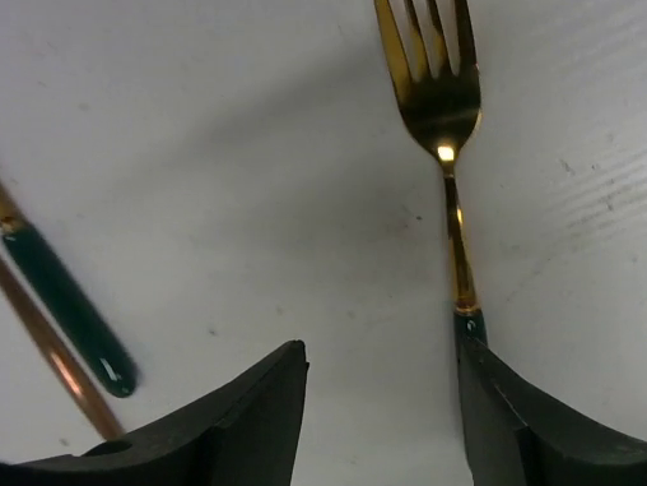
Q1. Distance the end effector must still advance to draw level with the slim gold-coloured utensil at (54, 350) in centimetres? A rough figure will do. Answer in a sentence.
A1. To be level with the slim gold-coloured utensil at (54, 350), the gripper must still advance 4 cm.

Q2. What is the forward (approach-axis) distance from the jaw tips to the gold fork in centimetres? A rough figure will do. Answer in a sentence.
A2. Moving straight along its axis, the tool tip reaches the level of the gold fork after 5 cm.

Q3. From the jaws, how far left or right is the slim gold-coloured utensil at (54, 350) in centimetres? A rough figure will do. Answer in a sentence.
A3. The off-center distance of the slim gold-coloured utensil at (54, 350) from the gripper centerline is 15 cm left.

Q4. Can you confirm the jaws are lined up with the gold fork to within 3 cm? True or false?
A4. False.

